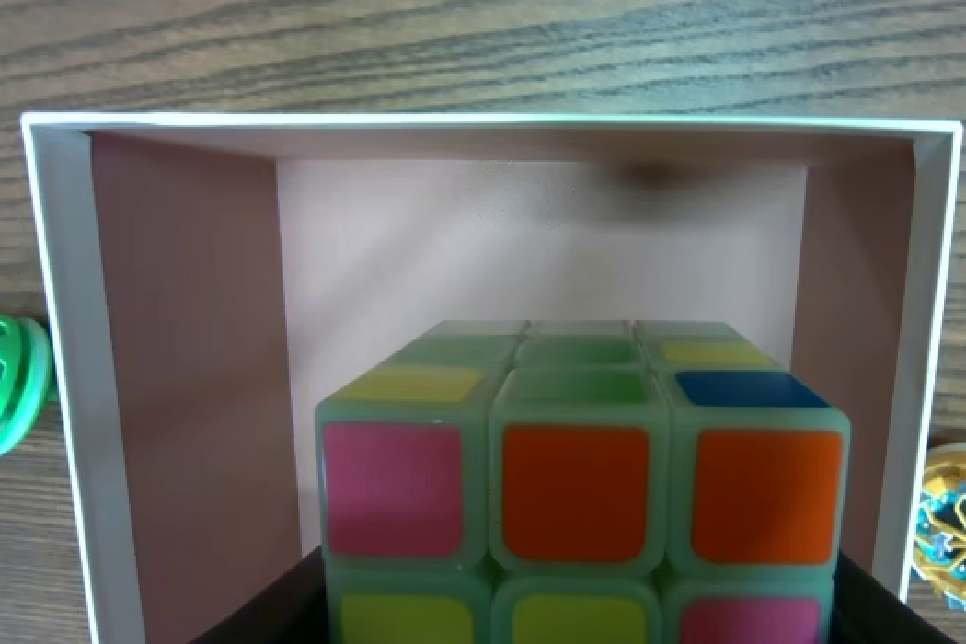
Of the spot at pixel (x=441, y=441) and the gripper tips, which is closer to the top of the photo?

The spot at pixel (x=441, y=441) is nearer the top of the photo than the gripper tips.

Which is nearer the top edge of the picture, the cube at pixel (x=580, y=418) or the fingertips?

The cube at pixel (x=580, y=418) is closer to the top edge than the fingertips.

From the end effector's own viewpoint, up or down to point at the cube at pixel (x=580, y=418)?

To be aimed dead at the cube at pixel (x=580, y=418), I should move in my camera view up.

